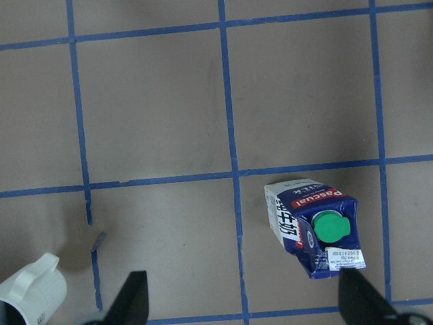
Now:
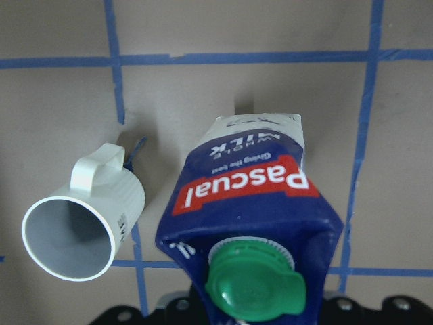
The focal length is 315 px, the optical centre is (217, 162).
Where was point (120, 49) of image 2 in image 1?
[90, 180]
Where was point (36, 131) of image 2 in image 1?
[34, 234]
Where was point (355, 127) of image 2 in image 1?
[233, 215]
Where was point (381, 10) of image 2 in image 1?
[234, 150]
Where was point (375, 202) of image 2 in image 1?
[256, 262]
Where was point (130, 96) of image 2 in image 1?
[96, 207]
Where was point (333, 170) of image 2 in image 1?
[225, 243]
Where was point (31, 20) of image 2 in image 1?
[36, 167]
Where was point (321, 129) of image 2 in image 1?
[214, 218]
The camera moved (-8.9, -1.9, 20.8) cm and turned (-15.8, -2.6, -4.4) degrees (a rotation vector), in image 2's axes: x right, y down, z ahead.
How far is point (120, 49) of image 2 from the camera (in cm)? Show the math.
Match in image 1: (90, 180)
Lens distortion: small
Without the rotation = (90, 180) rotated by (15.8, 2.6, 4.4) degrees = (106, 83)
Shift in y = 83 − 49 = 34 px
Pixels from centre = 83 − 162 = -79 px
Depth = (focal length × move down − pixels from centre × move ahead) / shift = (315 × (-1.9) − (-79) × 20.8) / 34 = (-598.5 − (-1643.2)) / 34 = 1044.7 / 34 = 30.7 cm
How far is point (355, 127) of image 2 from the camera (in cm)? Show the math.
Match in image 1: (233, 215)
Lens distortion: small
Without the rotation = (233, 215) rotated by (15.8, 2.6, 4.4) degrees = (246, 129)
Shift in x = 246 − 355 = -109 px
Pixels from centre = 246 − 217 = 29 px
Depth = (focal length × move right − pixels from centre × move ahead) / shift = (315 × (-8.9) − 29 × 20.8) / (-109) = (-2803.5 − 603.2) / (-109) = -3406.7 / (-109) = 31.3 cm
